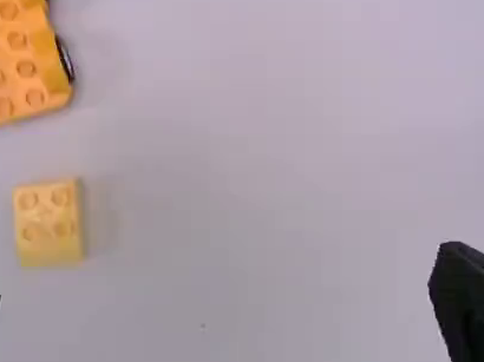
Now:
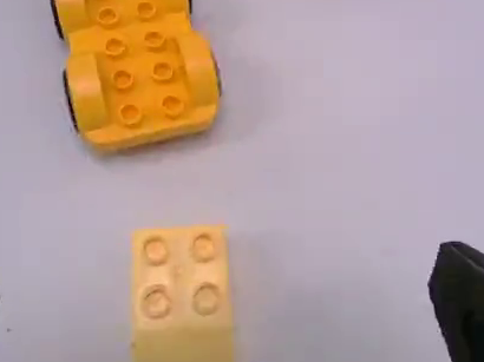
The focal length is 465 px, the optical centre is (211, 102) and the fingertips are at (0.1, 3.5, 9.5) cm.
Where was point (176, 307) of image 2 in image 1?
[43, 233]
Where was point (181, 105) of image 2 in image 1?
[40, 96]
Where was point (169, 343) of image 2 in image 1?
[40, 252]
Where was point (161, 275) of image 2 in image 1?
[32, 215]
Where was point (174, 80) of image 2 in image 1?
[33, 75]
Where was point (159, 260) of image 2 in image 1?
[31, 206]
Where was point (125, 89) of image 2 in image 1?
out of view
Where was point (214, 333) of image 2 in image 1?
[67, 245]
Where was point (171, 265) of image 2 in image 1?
[39, 209]
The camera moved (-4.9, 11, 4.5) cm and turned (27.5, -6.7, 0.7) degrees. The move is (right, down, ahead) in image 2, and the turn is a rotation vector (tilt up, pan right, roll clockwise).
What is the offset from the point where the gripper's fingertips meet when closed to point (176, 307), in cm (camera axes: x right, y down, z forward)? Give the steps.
Match in image 1: (43, 233)
Lens distortion: small
Without the rotation = (43, 233) rotated by (-27.5, 6.7, -0.7) degrees = (65, 528)
Parallax in y = 528 - 307 = 221 px
Pixels from centre = 528 - 102 = 426 px
Depth = (focal length * move down - pixels from centre * move ahead) / parallax = (465 * 11 - 426 * 4.5) / 221 = (5115 - 1917) / 221 = 3198 / 221 = 14.5 cm
Right of the camera = (x - centre x) * depth / focal length = (176 - 211) * 14.5 / 465 = -1.1 cm
Down from the camera = (y - centre y) * depth / focal length = (307 - 102) * 14.5 / 465 = 6.4 cm
From the fingertips = (right, down, depth) - fingertips = (-1.1, 6.4, 14.5) - (0.1, 3.5, 9.5) = (-1.2, 2.9, 5.0) cm
Would the fingertips close on that exact spot? no
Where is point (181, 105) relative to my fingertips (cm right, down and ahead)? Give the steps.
Match in image 1: (40, 96)
Lens distortion: small
Without the rotation = (40, 96) rotated by (-27.5, 6.7, -0.7) degrees = (86, 334)
Parallax in y = 334 - 105 = 229 px
Pixels from centre = 334 - 102 = 232 px
Depth = (focal length * move down - pixels from centre * move ahead) / parallax = (465 * 11 - 232 * 4.5) / 229 = (5115 - 1044) / 229 = 4071 / 229 = 17.8 cm
Right of the camera = (x - centre x) * depth / focal length = (181 - 211) * 17.8 / 465 = -1.1 cm
Down from the camera = (y - centre y) * depth / focal length = (105 - 102) * 17.8 / 465 = 0.1 cm
From the fingertips = (right, down, depth) - fingertips = (-1.1, 0.1, 17.8) - (0.1, 3.5, 9.5) = (-1.2, -3.4, 8.3) cm
Would the fingertips close on that exact spot? no
